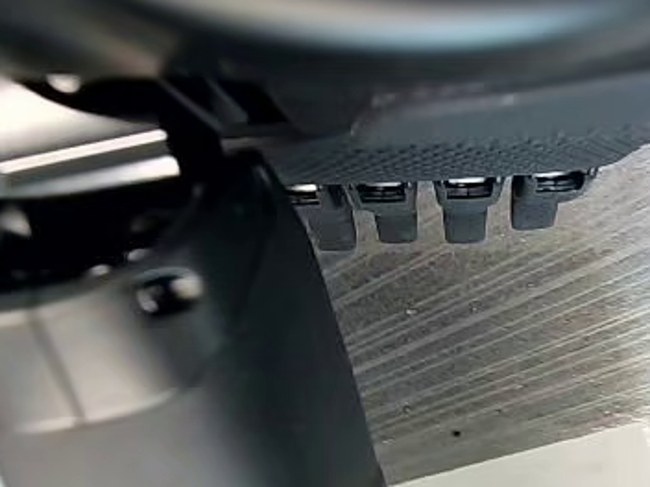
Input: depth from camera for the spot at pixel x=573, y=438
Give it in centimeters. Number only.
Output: 76.6
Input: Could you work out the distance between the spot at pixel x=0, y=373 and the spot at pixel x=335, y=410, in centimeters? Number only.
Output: 3.6
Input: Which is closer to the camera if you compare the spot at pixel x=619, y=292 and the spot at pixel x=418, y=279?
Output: spot at pixel x=619, y=292
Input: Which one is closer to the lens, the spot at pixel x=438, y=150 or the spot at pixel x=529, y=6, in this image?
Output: spot at pixel x=529, y=6
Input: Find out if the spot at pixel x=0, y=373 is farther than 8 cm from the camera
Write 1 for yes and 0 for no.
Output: 0
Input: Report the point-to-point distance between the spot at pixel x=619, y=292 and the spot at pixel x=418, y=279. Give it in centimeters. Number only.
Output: 28.6
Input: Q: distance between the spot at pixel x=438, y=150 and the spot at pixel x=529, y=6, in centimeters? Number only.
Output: 2.6
